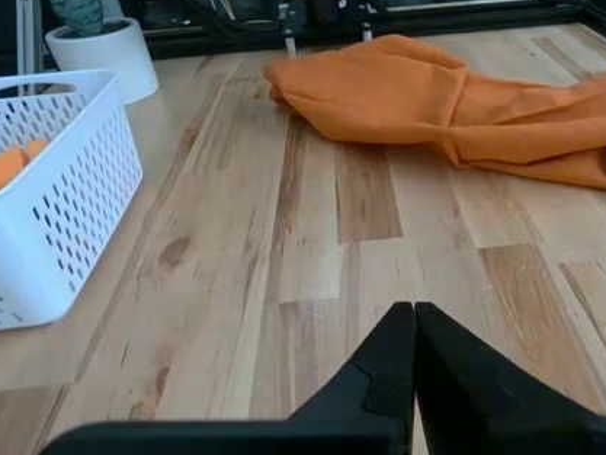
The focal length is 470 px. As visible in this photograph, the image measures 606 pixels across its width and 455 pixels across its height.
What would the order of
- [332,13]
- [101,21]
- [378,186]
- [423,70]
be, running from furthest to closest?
[332,13] > [101,21] > [423,70] > [378,186]

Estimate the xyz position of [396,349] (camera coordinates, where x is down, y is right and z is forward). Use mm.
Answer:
(20, 16, 77)

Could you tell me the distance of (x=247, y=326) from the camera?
0.879ft

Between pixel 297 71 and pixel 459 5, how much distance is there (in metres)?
0.405

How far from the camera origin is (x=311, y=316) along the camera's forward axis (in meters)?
0.266

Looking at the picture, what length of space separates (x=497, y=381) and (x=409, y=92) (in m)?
0.418

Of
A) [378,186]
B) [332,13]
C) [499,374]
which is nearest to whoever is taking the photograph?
[499,374]

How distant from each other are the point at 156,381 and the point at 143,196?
0.596 ft

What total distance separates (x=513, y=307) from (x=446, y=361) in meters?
0.199

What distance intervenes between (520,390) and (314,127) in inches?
16.12

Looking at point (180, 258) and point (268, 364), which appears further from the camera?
point (180, 258)

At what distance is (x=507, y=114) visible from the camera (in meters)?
0.381

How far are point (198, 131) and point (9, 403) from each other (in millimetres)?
283

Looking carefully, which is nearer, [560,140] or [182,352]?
[182,352]

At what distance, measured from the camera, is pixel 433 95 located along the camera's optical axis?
437 millimetres

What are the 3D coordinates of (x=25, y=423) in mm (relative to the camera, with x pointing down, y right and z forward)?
(94, -131, 243)

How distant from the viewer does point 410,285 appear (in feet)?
0.891

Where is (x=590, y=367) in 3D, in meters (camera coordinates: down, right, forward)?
(0.068, 0.140, 0.211)

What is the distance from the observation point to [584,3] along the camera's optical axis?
0.668m

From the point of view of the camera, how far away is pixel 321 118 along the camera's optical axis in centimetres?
43.6

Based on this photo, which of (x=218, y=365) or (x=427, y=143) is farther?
(x=427, y=143)

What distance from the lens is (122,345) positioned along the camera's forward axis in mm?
271

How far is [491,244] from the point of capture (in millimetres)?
287
